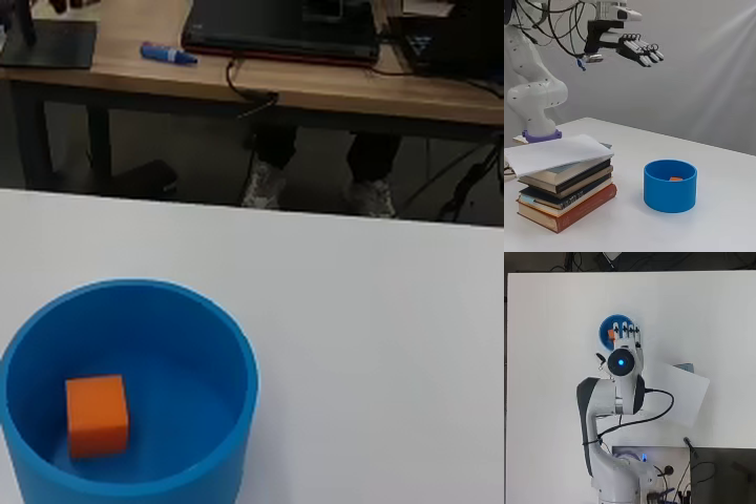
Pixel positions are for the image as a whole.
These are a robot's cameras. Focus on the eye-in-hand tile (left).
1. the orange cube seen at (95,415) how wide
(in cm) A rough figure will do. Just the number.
4
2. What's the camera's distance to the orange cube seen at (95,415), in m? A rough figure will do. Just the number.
0.46
